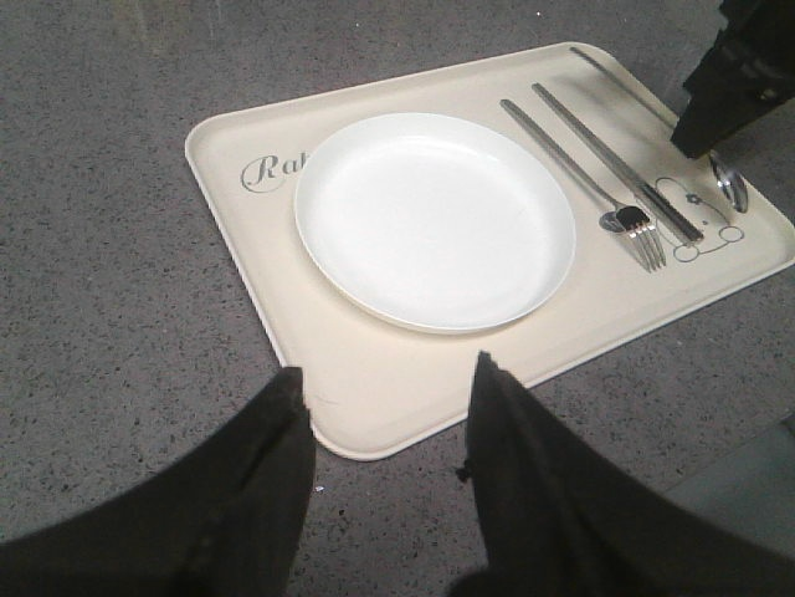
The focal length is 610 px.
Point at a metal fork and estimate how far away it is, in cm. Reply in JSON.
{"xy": [641, 233], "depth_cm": 42.6}
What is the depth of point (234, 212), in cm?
39.1
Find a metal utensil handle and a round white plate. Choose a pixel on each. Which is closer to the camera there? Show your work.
Metal utensil handle: at (644, 192), depth ≈ 45.1 cm
Round white plate: at (429, 217), depth ≈ 40.7 cm
Compare the depths: 40.7 < 45.1
Closer: round white plate
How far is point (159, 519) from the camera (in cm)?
6.9
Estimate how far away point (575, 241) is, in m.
0.391
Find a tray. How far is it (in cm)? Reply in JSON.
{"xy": [385, 384], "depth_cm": 33.5}
